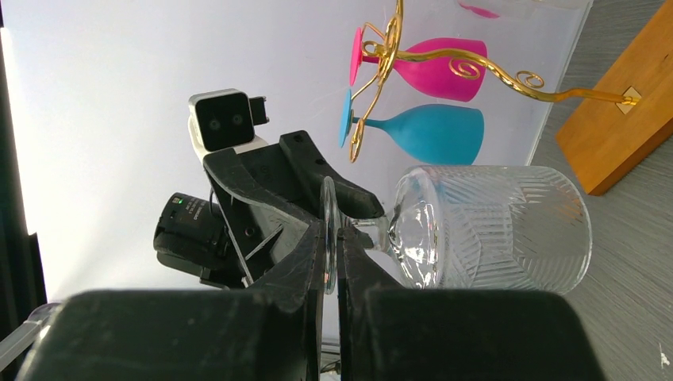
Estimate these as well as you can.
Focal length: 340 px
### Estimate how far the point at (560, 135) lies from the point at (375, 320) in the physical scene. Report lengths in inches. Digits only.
23.0

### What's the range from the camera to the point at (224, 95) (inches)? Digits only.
10.3

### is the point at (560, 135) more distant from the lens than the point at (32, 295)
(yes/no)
no

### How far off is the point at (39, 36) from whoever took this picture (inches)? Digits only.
23.0

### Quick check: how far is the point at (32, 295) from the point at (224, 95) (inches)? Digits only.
103.2

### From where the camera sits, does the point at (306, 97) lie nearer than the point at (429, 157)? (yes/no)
no

